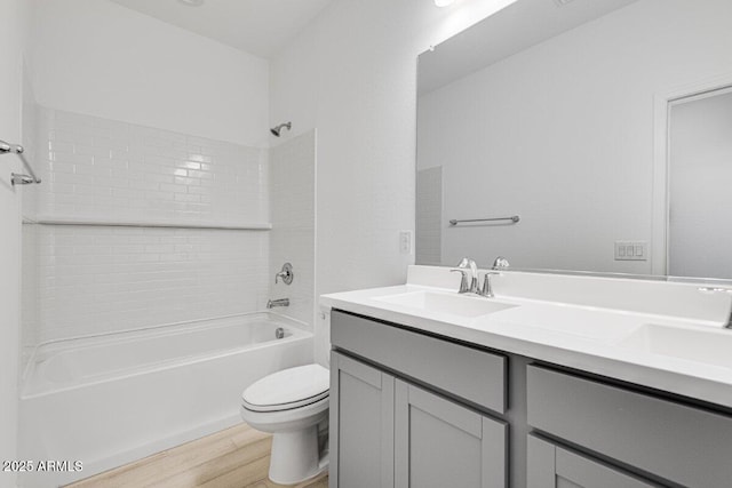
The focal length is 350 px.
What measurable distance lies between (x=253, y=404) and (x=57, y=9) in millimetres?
2516

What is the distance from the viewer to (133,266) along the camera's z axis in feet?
7.73

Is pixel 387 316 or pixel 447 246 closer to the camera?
pixel 387 316

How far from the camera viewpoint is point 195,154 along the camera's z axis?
263cm

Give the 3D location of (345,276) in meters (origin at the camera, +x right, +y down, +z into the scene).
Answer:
(-0.12, 0.20, 2.15)

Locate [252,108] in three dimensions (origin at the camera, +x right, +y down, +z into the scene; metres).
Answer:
(-0.94, -1.13, 2.92)

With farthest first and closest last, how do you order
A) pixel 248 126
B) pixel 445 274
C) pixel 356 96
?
pixel 248 126 → pixel 356 96 → pixel 445 274

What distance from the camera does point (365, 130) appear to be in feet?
6.59

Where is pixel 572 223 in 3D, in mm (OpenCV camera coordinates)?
(731, -73, 1247)

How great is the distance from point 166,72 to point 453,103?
2.07 metres

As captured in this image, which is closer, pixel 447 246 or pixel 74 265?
pixel 447 246

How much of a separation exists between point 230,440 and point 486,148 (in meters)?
2.00

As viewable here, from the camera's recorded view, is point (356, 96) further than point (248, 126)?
No

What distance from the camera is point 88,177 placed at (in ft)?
7.25

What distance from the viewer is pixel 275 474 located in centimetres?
160

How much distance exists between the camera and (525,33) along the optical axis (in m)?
1.38

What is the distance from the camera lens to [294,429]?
1.55 meters

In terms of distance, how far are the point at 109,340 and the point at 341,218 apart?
1664 millimetres

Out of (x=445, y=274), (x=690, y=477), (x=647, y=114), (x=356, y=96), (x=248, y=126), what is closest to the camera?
(x=690, y=477)

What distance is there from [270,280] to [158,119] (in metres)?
1.44

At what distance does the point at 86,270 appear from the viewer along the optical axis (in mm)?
2184

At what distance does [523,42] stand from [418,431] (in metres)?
1.46

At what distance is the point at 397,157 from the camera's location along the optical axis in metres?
1.84
